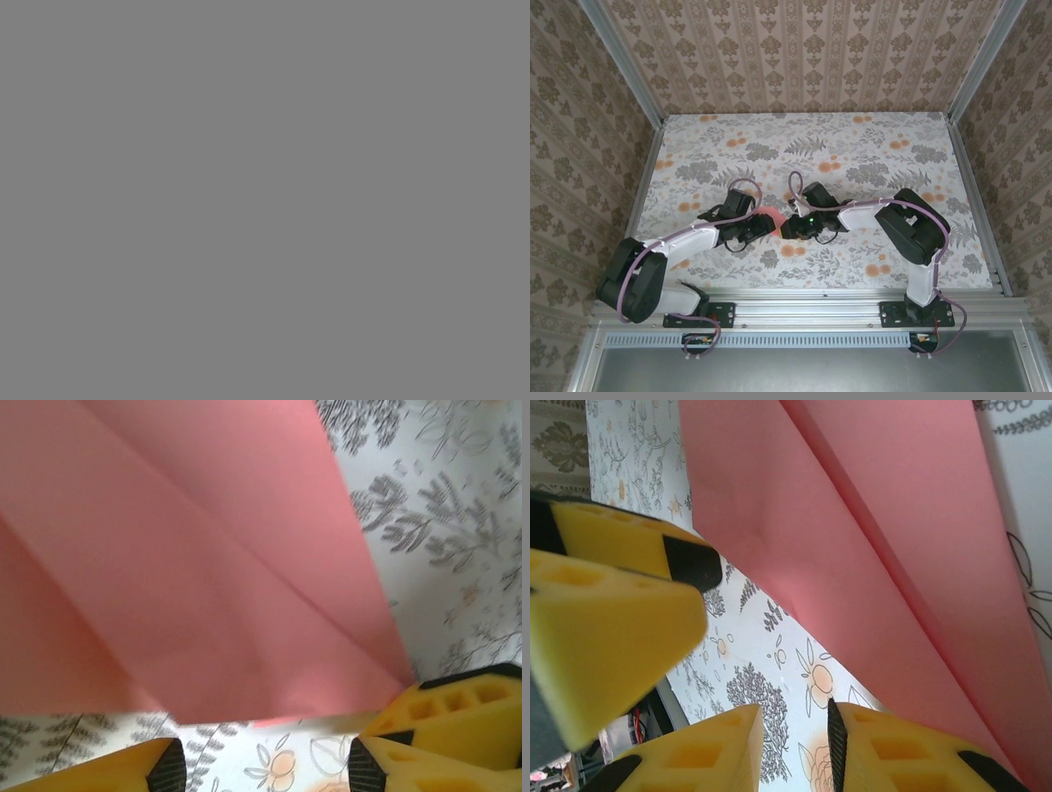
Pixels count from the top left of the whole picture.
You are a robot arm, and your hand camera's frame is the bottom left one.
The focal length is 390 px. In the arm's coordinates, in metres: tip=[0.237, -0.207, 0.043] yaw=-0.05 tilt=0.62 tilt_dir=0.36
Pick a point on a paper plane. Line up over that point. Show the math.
Paper plane: pixel (188, 574)
Where the gripper would land: (218, 714)
Offset right in the image ≈ -0.007 m
Offset up in the image ≈ 0.043 m
Image right, in the arm's axes = (cos(yaw), sin(yaw)) = (cos(-0.05), sin(-0.05)) = (0.999, -0.050)
Image up, in the arm's axes = (-sin(yaw), cos(yaw)) = (0.050, 0.999)
Move = offset right × image right + offset up × image up = -0.007 × (0.999, -0.050) + 0.043 × (0.050, 0.999) = (-0.005, 0.043) m
New position = tip + move = (0.237, -0.207) + (-0.005, 0.043) = (0.232, -0.164) m
Distance to move = √((-0.005)² + 0.043²) = 0.043 m
Lined up to begin with (within 0.02 m)? 0.043 ≥ 0.02, so no
